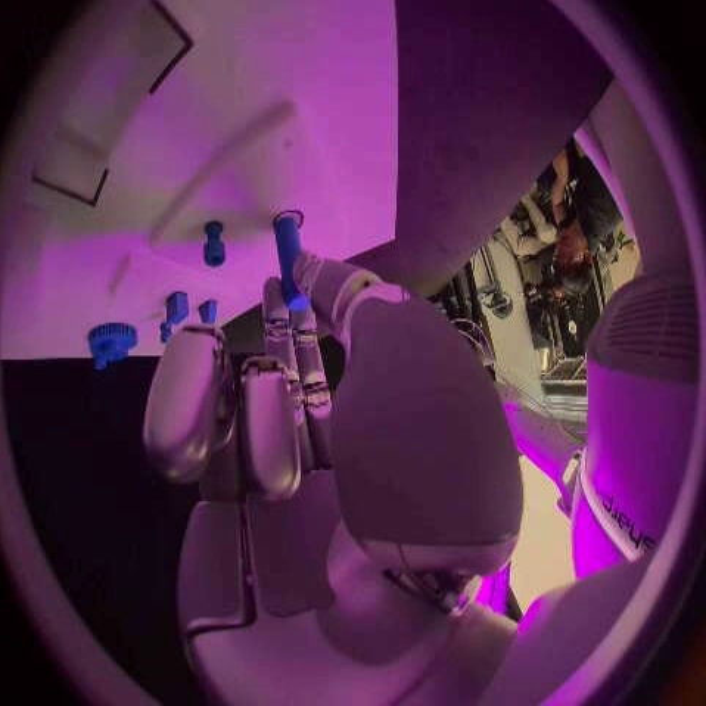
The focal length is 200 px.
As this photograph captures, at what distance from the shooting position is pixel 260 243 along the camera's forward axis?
5.28 inches

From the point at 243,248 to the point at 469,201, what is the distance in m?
0.234

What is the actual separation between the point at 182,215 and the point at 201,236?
0.068 feet

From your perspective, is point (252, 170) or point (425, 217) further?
point (425, 217)

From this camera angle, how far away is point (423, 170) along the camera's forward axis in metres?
0.129

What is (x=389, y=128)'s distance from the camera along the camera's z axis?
85mm

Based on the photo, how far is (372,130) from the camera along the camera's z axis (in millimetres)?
83

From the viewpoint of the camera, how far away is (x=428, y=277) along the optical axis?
0.418 metres

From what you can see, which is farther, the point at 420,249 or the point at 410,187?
the point at 420,249

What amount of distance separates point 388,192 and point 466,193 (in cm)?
10.3

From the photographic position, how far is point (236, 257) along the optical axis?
0.134 meters

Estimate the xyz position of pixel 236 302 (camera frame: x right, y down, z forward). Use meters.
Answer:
(-0.134, -0.046, 0.205)

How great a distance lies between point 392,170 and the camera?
11.7 cm

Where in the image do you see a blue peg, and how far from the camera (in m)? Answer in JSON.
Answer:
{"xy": [286, 248], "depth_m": 0.113}

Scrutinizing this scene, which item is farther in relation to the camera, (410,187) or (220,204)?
(410,187)

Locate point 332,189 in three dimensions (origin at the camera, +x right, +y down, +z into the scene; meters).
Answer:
(-0.013, -0.087, 0.115)

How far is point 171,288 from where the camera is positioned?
122 mm

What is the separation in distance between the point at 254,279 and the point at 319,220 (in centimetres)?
8.5
